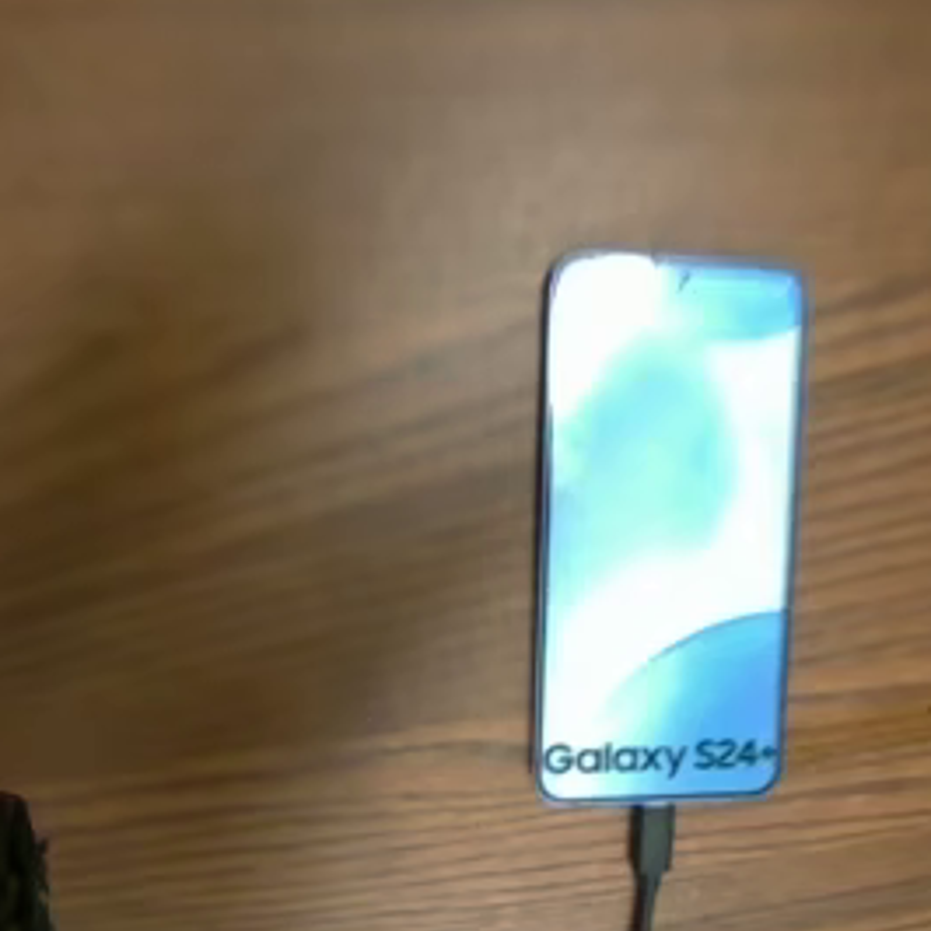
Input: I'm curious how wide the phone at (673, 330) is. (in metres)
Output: The phone at (673, 330): about 0.074 m.
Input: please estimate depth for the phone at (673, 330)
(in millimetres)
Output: Looks like 325 mm.
